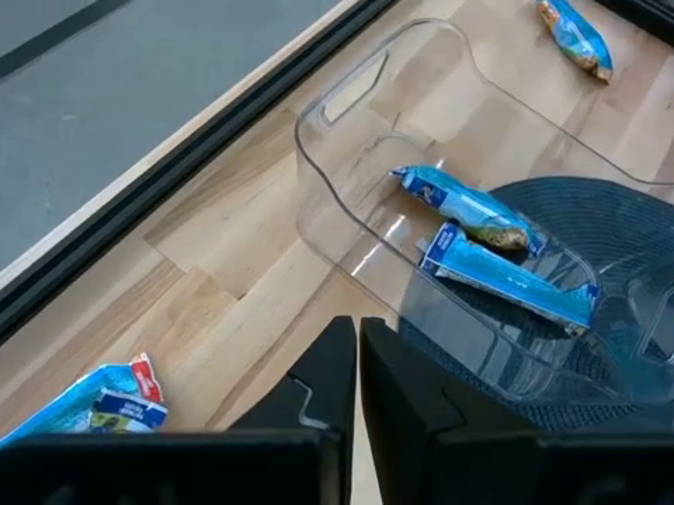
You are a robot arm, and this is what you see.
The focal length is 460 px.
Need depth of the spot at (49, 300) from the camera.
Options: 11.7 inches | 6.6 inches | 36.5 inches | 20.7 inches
11.7 inches
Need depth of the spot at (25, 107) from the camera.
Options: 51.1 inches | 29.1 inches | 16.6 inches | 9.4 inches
51.1 inches
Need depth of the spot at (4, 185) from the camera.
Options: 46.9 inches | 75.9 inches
46.9 inches
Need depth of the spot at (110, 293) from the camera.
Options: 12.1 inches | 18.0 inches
12.1 inches
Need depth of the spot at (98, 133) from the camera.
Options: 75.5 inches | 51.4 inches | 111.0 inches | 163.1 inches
51.4 inches
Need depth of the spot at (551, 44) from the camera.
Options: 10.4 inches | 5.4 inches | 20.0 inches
20.0 inches
